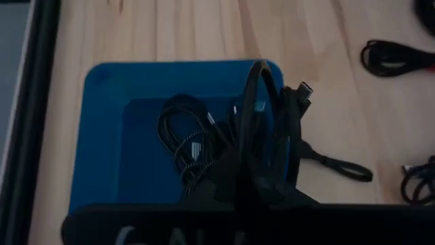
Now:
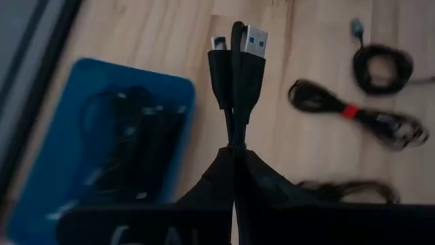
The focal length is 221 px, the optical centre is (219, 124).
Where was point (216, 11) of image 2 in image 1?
out of view
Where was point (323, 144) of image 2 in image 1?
[422, 108]
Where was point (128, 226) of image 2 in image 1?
on the gripper
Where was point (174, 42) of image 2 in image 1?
[202, 29]
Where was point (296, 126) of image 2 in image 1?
[383, 94]
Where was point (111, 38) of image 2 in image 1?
[116, 39]
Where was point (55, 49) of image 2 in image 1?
[39, 68]
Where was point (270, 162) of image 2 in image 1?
[373, 145]
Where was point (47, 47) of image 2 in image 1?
[25, 68]
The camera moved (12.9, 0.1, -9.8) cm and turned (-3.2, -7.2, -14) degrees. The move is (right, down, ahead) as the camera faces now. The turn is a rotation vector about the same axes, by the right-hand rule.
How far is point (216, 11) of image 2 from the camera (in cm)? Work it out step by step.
Same point in image 1: out of view, so can't triangulate
Estimated depth ≈ 40.2 cm
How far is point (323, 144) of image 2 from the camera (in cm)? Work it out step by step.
Same point in image 1: (422, 108)
Lens distortion: small
With the camera's turn undone = (422, 108) rotated by (3.2, 7.2, 14) degrees = (479, 153)
Shift in x = 479 - 323 = 156 px
Pixels from centre = 479 - 219 = 260 px
Depth = (focal length · move right - pixels from centre · move ahead) / shift = (221 · 12.9 - 260 · (-9.8)) / 156 = (2850.9 - (-2548)) / 156 = 5398.9 / 156 = 34.6 cm
